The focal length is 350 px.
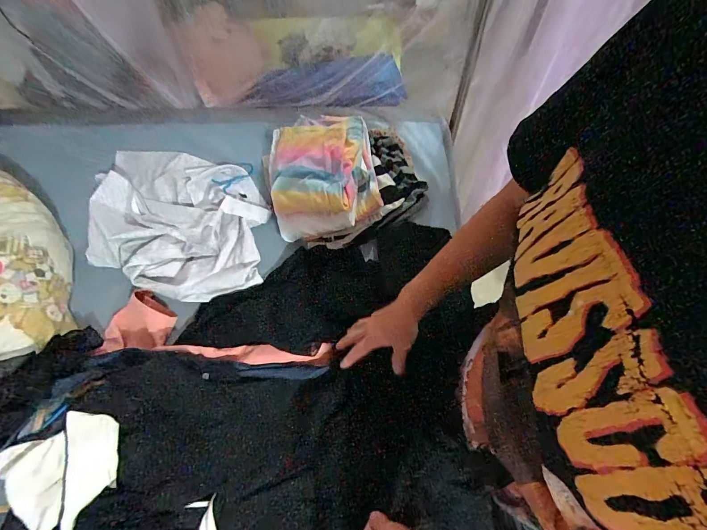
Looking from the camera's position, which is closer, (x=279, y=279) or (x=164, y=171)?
(x=279, y=279)

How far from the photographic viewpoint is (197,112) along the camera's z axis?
3.573ft

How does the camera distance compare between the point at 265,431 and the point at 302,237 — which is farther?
the point at 302,237

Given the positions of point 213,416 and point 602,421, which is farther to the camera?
point 213,416

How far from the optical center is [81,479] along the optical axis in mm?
518

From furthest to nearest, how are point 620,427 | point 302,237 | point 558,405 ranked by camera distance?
point 302,237
point 558,405
point 620,427

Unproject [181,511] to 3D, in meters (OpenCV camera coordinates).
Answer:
(-0.262, 0.375, 0.532)

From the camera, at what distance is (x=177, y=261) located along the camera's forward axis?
739mm

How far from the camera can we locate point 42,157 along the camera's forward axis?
0.916m

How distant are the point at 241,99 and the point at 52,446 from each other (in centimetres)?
89.6

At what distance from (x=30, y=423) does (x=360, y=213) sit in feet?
2.154

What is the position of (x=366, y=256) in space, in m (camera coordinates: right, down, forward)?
(0.028, -0.018, 0.754)

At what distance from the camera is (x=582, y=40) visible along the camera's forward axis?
0.457m

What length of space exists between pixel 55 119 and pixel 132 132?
0.516 meters

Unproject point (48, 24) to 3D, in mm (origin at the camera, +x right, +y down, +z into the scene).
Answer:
(-733, -577, 836)

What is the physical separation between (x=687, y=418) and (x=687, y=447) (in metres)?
0.011

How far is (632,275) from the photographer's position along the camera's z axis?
0.173 metres

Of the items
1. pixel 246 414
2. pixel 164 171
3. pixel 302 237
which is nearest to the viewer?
pixel 246 414

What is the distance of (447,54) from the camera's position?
921 millimetres

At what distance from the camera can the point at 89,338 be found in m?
0.658

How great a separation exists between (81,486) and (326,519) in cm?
36.9

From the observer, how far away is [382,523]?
0.439 m

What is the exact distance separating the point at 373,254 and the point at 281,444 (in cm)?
40.0
